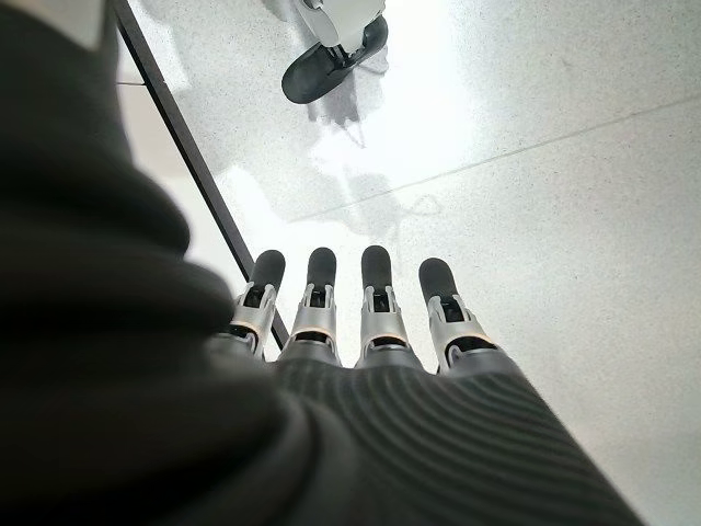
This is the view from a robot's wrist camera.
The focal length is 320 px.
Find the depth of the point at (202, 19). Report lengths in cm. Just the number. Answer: 49.9
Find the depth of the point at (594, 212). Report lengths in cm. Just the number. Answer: 55.0
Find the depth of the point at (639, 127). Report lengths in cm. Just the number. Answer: 48.0
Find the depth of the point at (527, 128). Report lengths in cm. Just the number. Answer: 51.7
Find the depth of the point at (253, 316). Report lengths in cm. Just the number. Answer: 10.9
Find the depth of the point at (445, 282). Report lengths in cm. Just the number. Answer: 11.6
